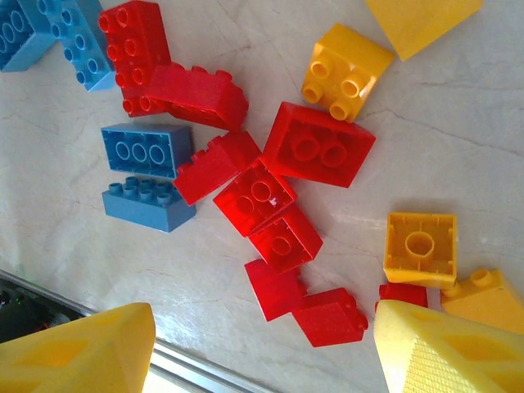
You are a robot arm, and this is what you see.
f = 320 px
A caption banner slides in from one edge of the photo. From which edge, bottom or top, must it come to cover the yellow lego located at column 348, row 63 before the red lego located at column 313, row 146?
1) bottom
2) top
2
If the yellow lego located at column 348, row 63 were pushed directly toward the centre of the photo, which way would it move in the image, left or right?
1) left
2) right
1
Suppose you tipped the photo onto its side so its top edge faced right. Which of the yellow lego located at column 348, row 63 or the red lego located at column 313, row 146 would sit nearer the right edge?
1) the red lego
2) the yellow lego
2
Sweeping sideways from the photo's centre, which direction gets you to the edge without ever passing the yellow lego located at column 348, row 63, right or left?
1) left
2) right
1
